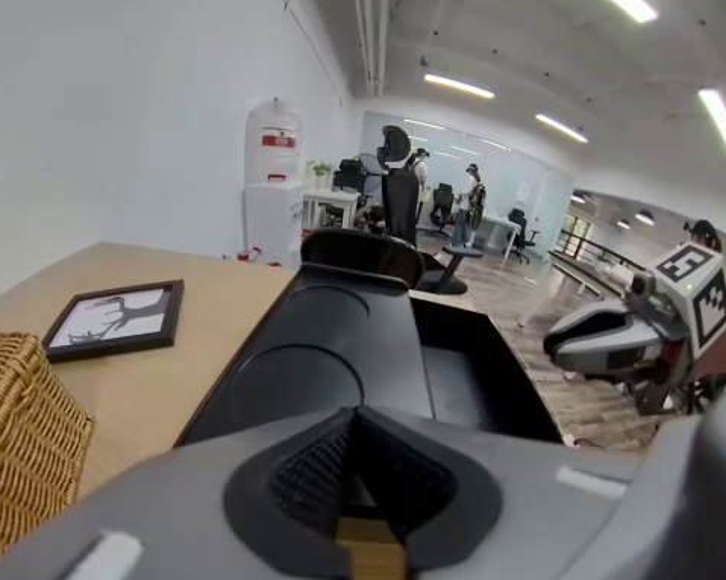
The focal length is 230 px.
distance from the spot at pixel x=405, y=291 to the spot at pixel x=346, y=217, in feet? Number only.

6.1

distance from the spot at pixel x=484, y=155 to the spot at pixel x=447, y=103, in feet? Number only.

4.0

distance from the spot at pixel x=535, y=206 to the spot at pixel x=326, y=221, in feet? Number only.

14.8

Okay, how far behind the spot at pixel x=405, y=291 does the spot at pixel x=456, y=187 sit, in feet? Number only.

13.2

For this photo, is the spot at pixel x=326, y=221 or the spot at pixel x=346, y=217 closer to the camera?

spot at pixel x=346, y=217

